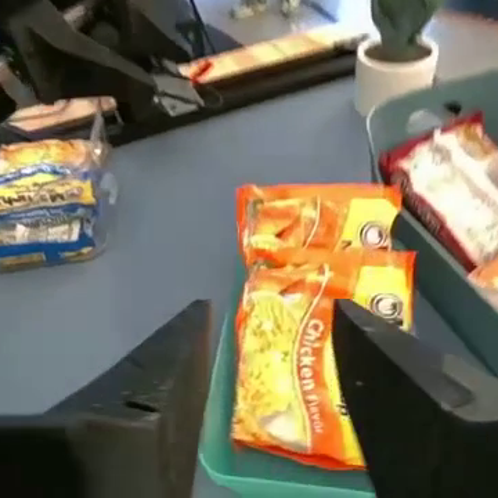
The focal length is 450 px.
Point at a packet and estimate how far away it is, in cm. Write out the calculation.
Position in the image: (292, 422)
Endpoints: (315, 465), (327, 251)
Apparent span = √((327 - 315)² + (465 - 251)²) = 214 px
Actual span ≈ 14.1 cm
Distance from the camera = focal length · actual span / apparent span = 450 · 14.1 / 214 = 29.6 cm
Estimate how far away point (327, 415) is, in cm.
28.3
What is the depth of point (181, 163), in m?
0.556
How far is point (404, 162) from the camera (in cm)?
40.2
